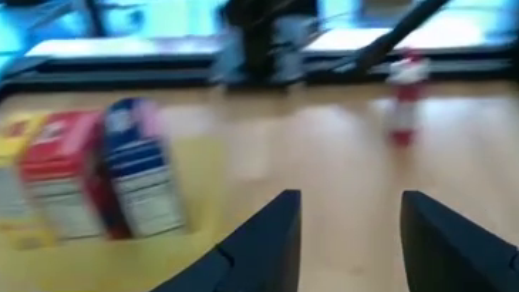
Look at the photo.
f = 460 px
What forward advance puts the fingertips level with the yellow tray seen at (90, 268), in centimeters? 21.0 cm
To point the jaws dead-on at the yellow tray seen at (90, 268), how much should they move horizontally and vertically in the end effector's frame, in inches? left 7.3 in, down 6.8 in
